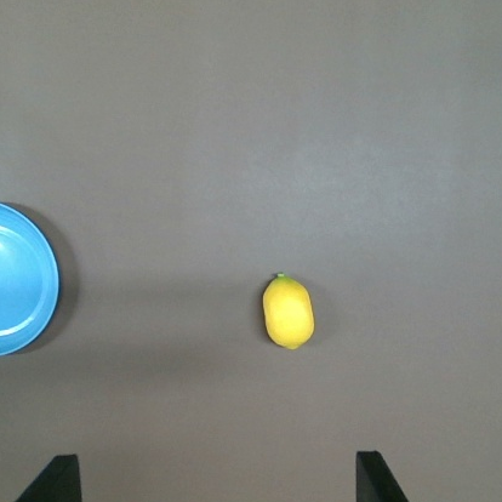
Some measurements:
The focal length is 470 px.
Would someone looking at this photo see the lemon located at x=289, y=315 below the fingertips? no
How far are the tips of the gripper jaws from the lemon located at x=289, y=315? 39 centimeters
